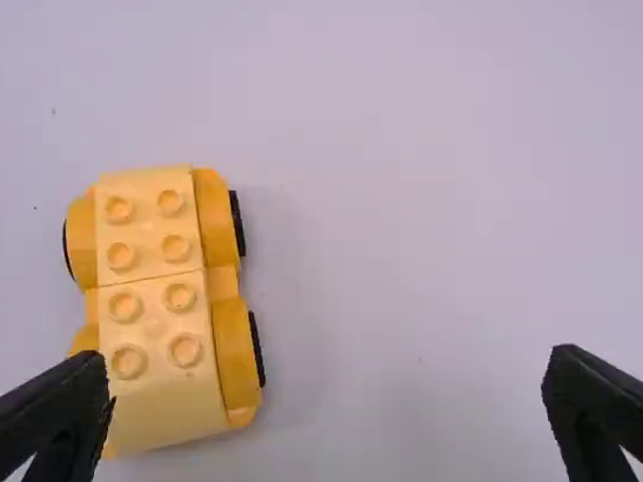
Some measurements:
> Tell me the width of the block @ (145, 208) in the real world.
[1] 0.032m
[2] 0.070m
[1]
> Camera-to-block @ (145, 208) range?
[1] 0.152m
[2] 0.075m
[1]
